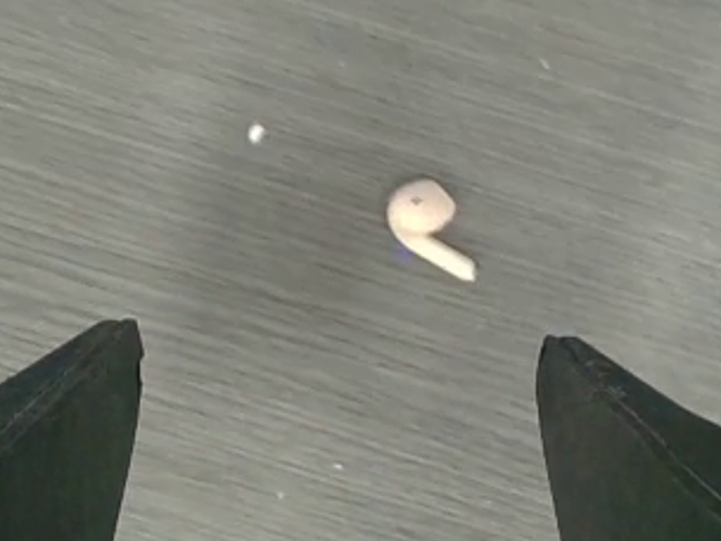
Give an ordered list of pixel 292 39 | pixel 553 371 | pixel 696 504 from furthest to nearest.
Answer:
1. pixel 292 39
2. pixel 553 371
3. pixel 696 504

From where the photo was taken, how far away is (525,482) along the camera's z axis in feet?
0.874

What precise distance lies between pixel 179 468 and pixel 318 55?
123 mm

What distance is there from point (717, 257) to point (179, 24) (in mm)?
163

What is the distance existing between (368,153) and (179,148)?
0.173 ft

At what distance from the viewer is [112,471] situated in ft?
0.445

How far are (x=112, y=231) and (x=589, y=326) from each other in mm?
136

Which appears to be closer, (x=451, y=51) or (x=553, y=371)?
(x=553, y=371)

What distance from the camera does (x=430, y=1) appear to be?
253 mm

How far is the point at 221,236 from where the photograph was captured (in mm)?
259

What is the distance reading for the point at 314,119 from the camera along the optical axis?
256 millimetres

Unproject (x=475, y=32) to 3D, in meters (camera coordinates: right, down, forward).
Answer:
(0.031, -0.065, 0.254)

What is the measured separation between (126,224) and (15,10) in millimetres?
66

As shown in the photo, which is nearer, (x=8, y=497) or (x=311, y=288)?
(x=8, y=497)

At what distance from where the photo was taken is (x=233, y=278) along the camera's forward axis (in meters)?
0.261

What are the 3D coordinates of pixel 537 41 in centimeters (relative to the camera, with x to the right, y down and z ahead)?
(4.8, -6.3, 25.4)

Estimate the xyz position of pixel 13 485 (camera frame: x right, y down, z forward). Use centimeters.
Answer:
(-3.6, 2.2, 9.7)

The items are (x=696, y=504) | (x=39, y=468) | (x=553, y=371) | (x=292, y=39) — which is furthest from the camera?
(x=292, y=39)

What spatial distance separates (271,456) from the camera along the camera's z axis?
0.873ft

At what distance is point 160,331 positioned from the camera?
0.262 meters

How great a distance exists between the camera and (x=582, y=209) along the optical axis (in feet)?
0.848

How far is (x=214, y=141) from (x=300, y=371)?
69 millimetres

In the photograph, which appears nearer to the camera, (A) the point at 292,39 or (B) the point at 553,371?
(B) the point at 553,371
